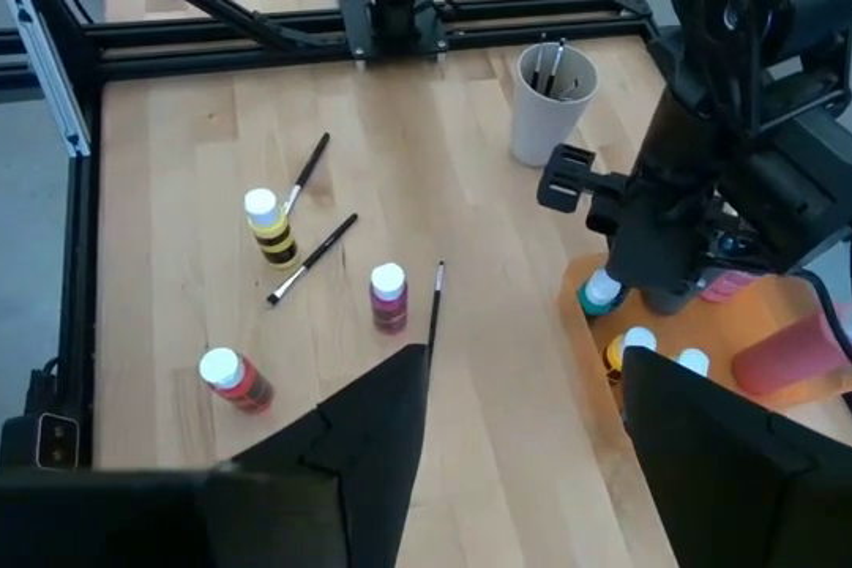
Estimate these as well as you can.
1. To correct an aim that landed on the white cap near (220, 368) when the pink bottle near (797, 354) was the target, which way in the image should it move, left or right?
right
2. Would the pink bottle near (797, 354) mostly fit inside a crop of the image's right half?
yes
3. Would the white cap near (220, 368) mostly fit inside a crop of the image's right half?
no
